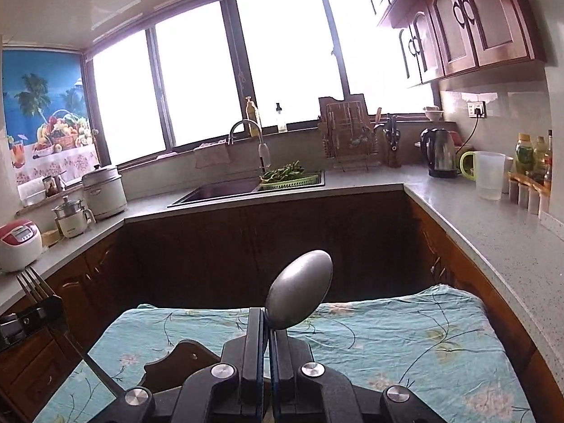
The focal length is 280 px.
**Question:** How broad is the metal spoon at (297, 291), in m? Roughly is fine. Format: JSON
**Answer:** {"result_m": 0.02}

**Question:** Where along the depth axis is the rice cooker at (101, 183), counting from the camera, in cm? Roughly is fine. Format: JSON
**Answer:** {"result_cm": 136}

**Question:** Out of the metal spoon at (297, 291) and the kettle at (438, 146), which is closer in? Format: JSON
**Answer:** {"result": "metal spoon"}

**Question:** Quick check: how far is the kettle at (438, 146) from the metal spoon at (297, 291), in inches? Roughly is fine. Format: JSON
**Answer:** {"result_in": 48}

